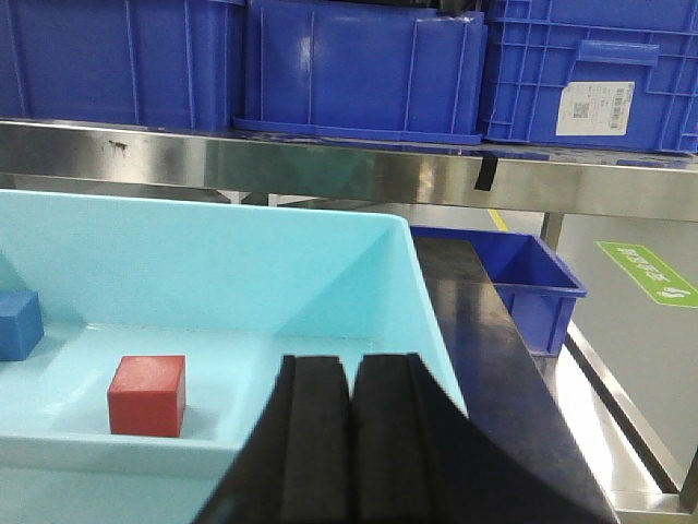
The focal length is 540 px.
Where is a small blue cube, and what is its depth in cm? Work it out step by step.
Pixel: (17, 324)
Endpoints: (21, 289), (21, 360)
Size in the image = 360 - 289 = 71 px
True size ≈ 4.9 cm
Depth = focal length · true size / size in the image = 540 · 4.9 / 71 = 37.3 cm
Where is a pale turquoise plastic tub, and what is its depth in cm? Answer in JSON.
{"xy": [218, 257], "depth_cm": 38.6}
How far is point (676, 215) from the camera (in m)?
0.610
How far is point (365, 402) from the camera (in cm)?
9.3
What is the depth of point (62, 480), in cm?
17.1
